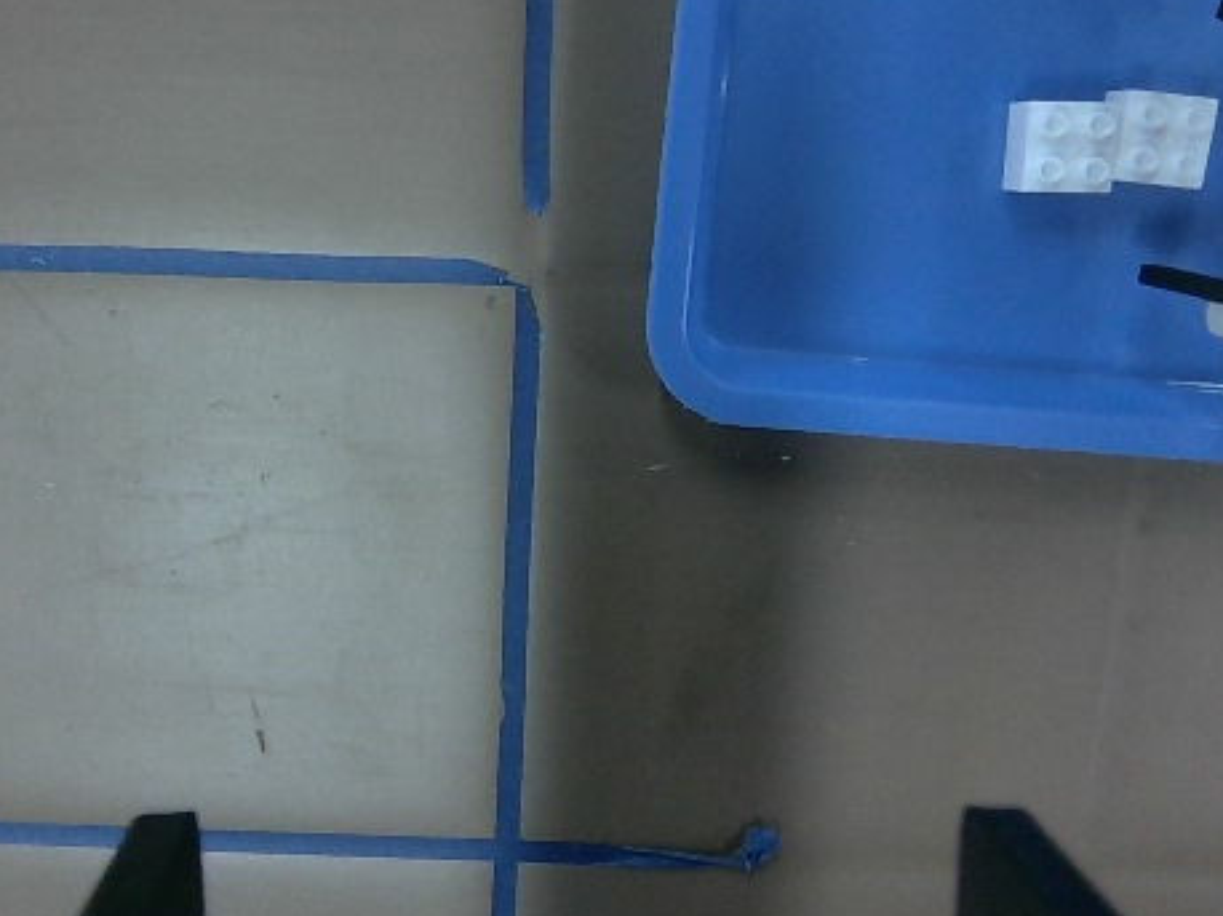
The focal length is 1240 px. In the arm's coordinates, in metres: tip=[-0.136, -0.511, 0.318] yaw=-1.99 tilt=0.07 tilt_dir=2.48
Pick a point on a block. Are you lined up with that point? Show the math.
Block: at (1061, 145)
Where the gripper would land: (536, 383)
Error right in the image ~ 0.186 m
Error up in the image ~ 0.089 m
Image right, in the arm's axes = (cos(yaw), sin(yaw)) = (cos(-1.99), sin(-1.99)) = (-0.407, -0.913)
Image up, in the arm's axes = (-sin(yaw), cos(yaw)) = (0.913, -0.407)
Move = error right * image right + error up * image up = 0.186 * (-0.407, -0.913) + 0.089 * (0.913, -0.407) = (0.006, -0.206) m
New position = tip + move = (-0.136, -0.511) + (0.006, -0.206) = (-0.130, -0.717) m
Distance to move = sqrt(0.006**2 + (-0.206)**2) = 0.206 m
Lined up (within 0.02 m)? 0.206 >= 0.02, so no
